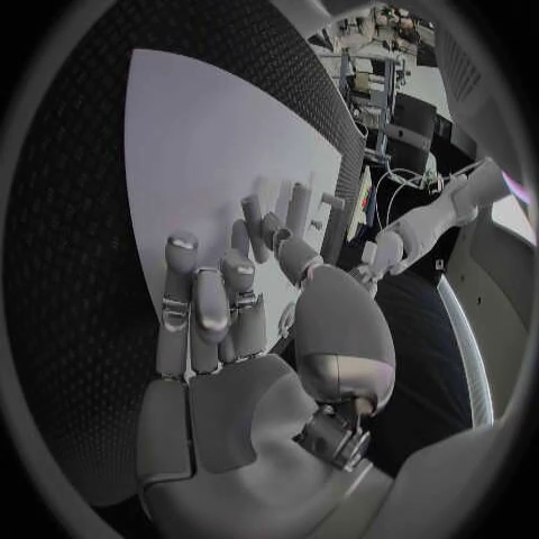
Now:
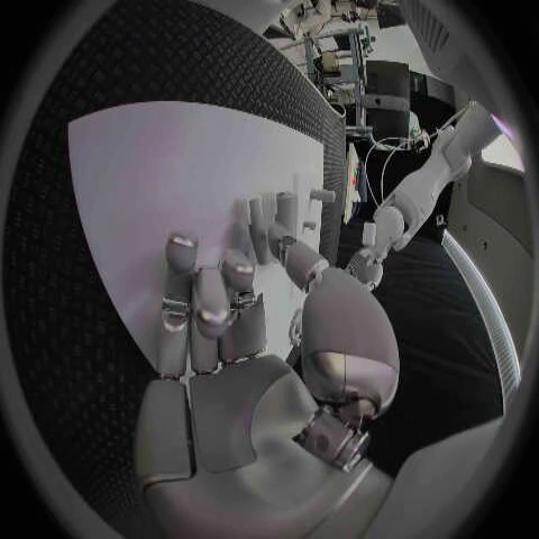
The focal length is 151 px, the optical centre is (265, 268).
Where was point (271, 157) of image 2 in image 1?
[293, 149]
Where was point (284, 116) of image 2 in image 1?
[310, 115]
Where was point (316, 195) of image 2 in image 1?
[326, 200]
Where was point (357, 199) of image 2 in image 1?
[363, 221]
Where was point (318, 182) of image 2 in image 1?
[331, 188]
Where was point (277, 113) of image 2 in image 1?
[304, 111]
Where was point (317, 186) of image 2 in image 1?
[329, 192]
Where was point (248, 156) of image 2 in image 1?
[274, 141]
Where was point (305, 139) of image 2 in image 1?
[326, 145]
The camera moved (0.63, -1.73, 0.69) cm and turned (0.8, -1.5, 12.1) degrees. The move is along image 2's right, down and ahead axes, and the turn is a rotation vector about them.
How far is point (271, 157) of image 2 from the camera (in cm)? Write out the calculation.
Match in image 1: (293, 149)
Lens distortion: too large to triangulate
Depth ≈ 15.3 cm
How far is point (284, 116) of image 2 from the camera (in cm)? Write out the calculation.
Match in image 1: (310, 115)
Lens distortion: too large to triangulate
Depth ≈ 16.0 cm
